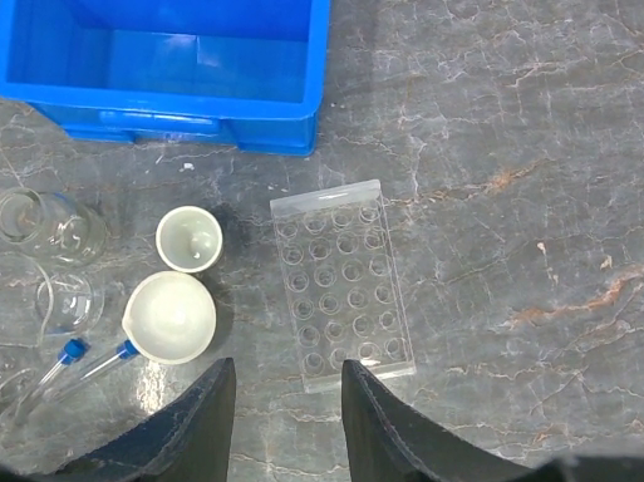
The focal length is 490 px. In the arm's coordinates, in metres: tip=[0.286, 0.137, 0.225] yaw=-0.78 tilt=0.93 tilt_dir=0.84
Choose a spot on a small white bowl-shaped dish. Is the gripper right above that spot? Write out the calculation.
Small white bowl-shaped dish: pixel (168, 316)
Spot straight below the gripper: (309, 349)
Error right in the picture ≈ -0.100 m
Error up in the picture ≈ 0.024 m
Picture right, in the arm's axes = (cos(yaw), sin(yaw)) = (cos(-0.78), sin(-0.78)) = (0.711, -0.703)
Picture up, in the arm's axes = (-sin(yaw), cos(yaw)) = (0.703, 0.711)
Move = error right * picture right + error up * picture up = -0.100 * (0.711, -0.703) + 0.024 * (0.703, 0.711) = (-0.054, 0.087) m
Target = tip + move = (0.286, 0.137) + (-0.054, 0.087) = (0.232, 0.224) m
Length of the move = sqrt((-0.054)^2 + 0.087^2) = 0.102 m
Lined up (within 0.02 m)? 0.102 >= 0.02, so no
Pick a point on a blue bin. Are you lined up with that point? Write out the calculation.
Blue bin: pixel (227, 72)
Spot straight below the gripper: (309, 349)
Error right in the picture ≈ -0.058 m
Error up in the picture ≈ 0.207 m
Picture right, in the arm's axes = (cos(yaw), sin(yaw)) = (cos(-0.78), sin(-0.78)) = (0.711, -0.703)
Picture up, in the arm's axes = (-sin(yaw), cos(yaw)) = (0.703, 0.711)
Move = error right * picture right + error up * picture up = -0.058 * (0.711, -0.703) + 0.207 * (0.703, 0.711) = (0.104, 0.188) m
Target = tip + move = (0.286, 0.137) + (0.104, 0.188) = (0.390, 0.325) m
Length of the move = sqrt(0.104^2 + 0.188^2) = 0.215 m
Lined up (within 0.02 m)? 0.215 >= 0.02, so no
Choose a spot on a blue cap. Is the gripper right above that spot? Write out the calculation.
Blue cap: pixel (74, 350)
Spot straight below the gripper: (309, 349)
Error right in the picture ≈ -0.173 m
Error up in the picture ≈ 0.000 m
Picture right, in the arm's axes = (cos(yaw), sin(yaw)) = (cos(-0.78), sin(-0.78)) = (0.711, -0.703)
Picture up, in the arm's axes = (-sin(yaw), cos(yaw)) = (0.703, 0.711)
Move = error right * picture right + error up * picture up = -0.173 * (0.711, -0.703) + 0.000 * (0.703, 0.711) = (-0.123, 0.122) m
Target = tip + move = (0.286, 0.137) + (-0.123, 0.122) = (0.163, 0.259) m
Length of the move = sqrt((-0.123)^2 + 0.122^2) = 0.173 m
Lined up (within 0.02 m)? 0.173 >= 0.02, so no
